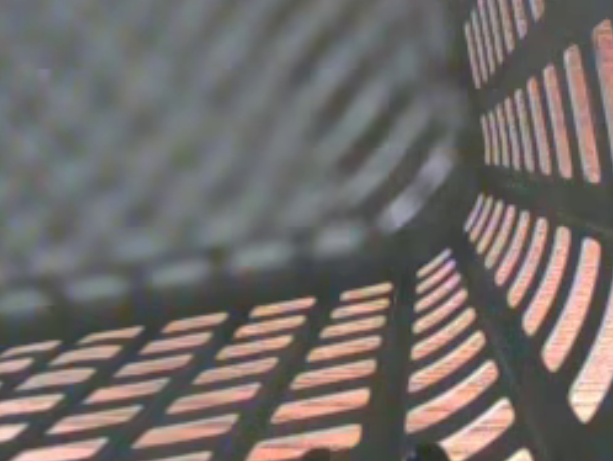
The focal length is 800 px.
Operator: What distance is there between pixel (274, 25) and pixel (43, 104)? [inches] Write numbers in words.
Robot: four inches
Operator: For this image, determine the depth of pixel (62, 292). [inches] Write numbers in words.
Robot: fourteen inches
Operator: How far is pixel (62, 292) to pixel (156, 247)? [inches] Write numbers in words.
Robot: two inches
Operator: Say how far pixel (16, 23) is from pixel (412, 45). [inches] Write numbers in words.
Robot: seven inches
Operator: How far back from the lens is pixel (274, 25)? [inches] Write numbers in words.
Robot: thirteen inches
